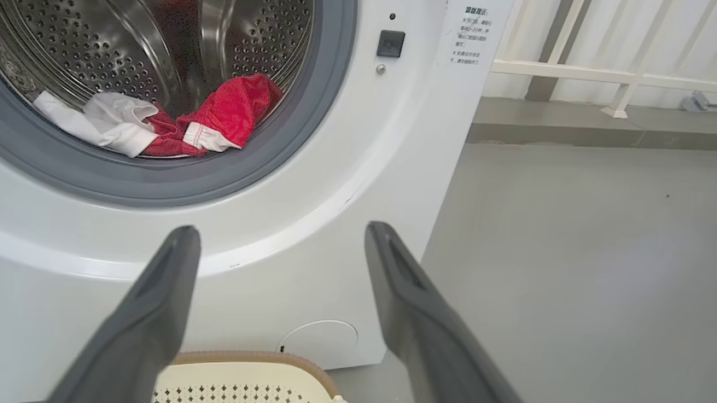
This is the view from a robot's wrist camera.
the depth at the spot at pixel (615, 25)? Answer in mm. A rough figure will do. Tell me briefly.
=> Around 1570 millimetres.
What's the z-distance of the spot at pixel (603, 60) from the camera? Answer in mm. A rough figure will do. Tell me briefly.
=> 1658 millimetres or so.
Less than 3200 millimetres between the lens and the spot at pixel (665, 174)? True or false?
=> True
